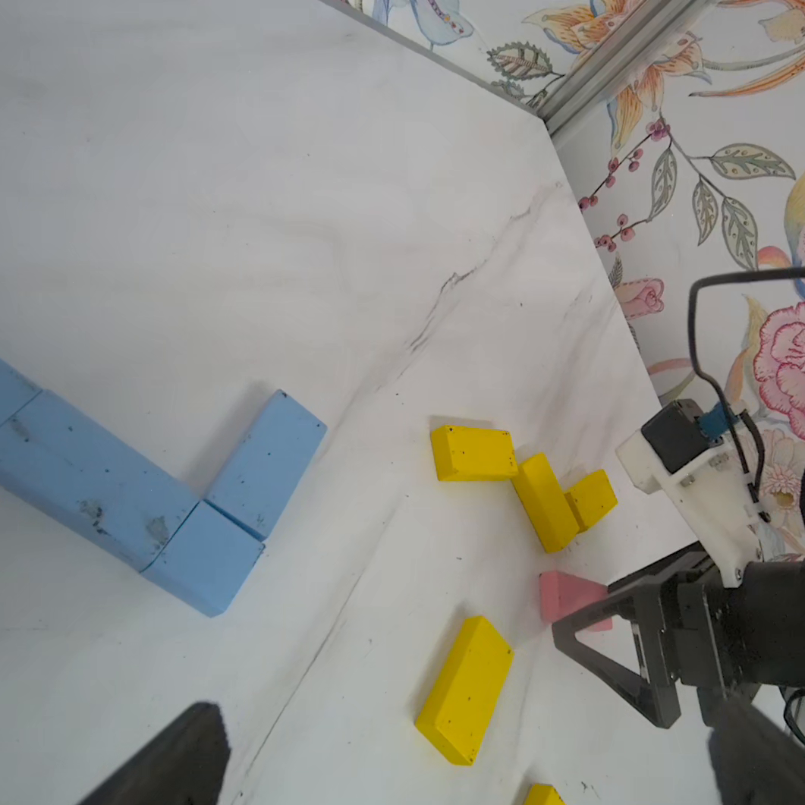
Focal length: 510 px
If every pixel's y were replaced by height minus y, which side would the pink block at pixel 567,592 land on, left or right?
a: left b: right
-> b
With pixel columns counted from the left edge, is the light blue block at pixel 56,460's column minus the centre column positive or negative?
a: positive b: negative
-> b
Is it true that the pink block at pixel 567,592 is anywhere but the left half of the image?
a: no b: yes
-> b
